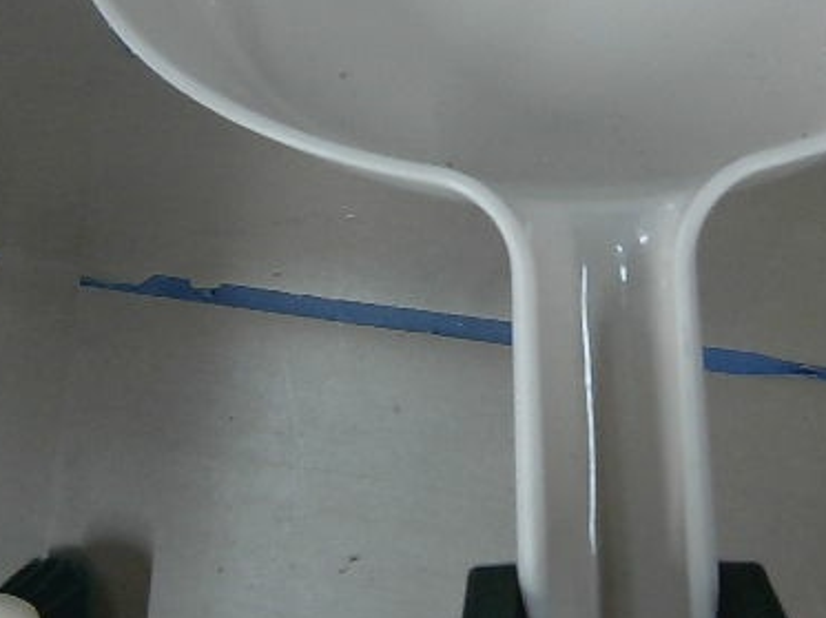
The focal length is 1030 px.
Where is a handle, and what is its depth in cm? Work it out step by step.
Pixel: (610, 424)
Opposite edges: (518, 498), (706, 491)
Size in the image = sqrt((706 - 518)^2 + (498 - 491)^2) = 188 px
True size: about 2.8 cm
Depth = focal length * true size / size in the image = 1030 * 2.8 / 188 = 15.3 cm
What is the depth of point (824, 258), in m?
0.401
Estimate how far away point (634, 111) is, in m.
0.241
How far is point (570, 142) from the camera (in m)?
0.240
